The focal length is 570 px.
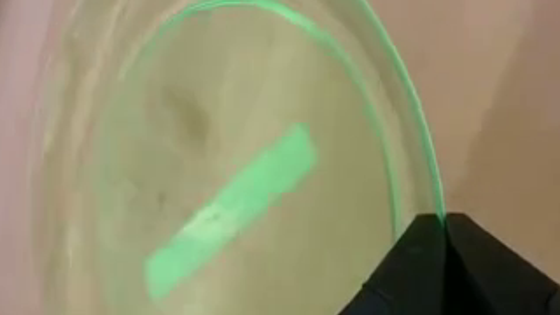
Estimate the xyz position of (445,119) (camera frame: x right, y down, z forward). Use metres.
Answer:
(0.058, -0.013, 0.192)

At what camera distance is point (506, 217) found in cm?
18.1

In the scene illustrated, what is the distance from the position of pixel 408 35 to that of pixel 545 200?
2.96 inches

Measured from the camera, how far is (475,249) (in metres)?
0.084

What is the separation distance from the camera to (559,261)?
17.1 centimetres

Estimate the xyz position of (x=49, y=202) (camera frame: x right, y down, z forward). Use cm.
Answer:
(-11.6, 2.3, 31.7)

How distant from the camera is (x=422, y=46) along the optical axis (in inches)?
7.74

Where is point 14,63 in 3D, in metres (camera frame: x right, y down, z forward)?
(-0.140, -0.051, 0.334)

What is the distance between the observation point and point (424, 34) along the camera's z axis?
0.196 metres

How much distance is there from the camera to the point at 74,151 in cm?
30.2

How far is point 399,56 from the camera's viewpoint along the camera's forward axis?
20.2cm

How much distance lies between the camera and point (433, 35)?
0.194 meters

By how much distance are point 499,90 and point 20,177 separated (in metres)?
0.263

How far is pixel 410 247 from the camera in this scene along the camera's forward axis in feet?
0.284

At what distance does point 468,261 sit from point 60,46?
27.8cm

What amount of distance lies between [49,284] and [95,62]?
119 millimetres
